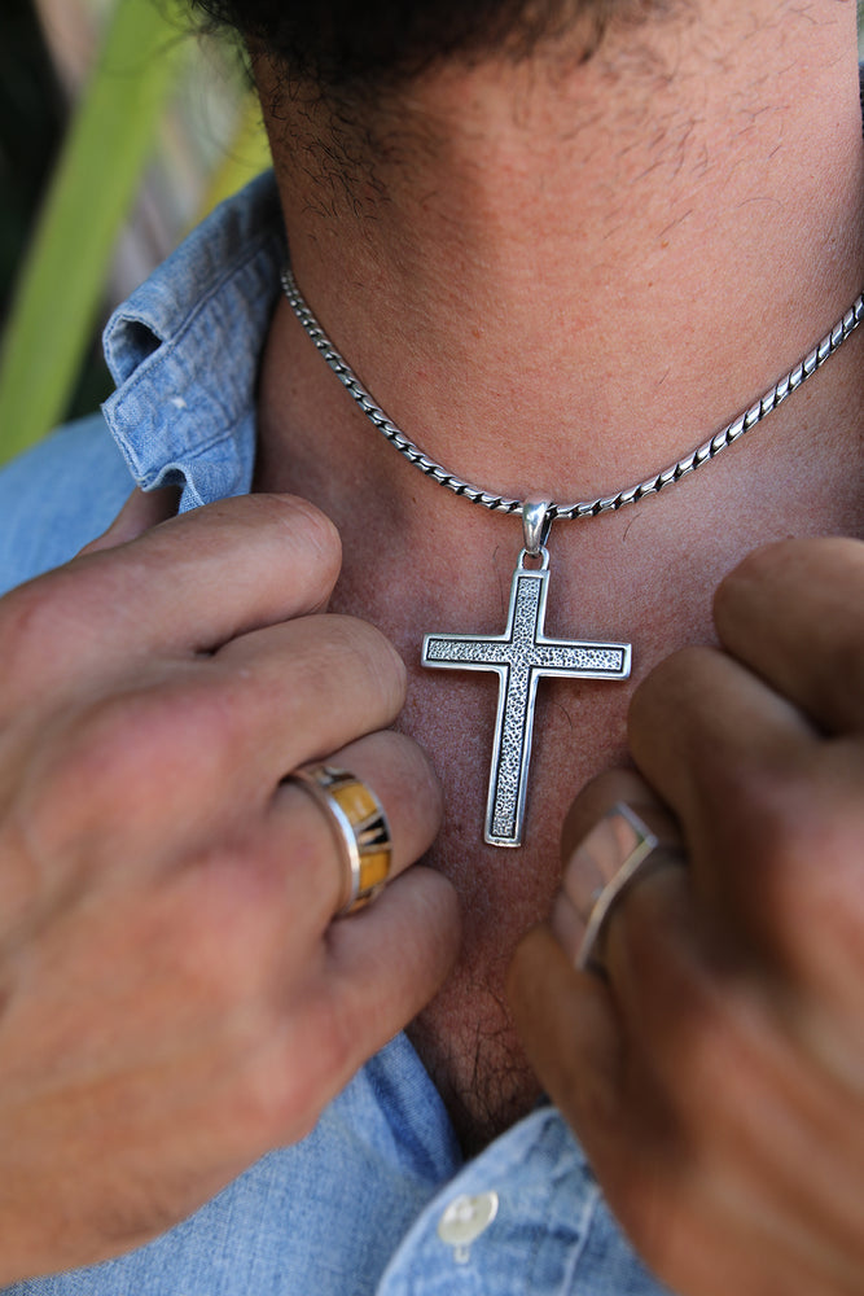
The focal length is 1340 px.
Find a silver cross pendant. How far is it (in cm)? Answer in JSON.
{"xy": [522, 675], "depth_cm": 22.7}
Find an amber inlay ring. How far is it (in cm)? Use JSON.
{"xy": [352, 831], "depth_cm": 17.9}
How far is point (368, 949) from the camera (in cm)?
18.0
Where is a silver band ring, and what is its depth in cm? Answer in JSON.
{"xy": [626, 878], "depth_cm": 16.3}
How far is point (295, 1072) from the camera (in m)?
0.167
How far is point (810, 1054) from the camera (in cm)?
14.1
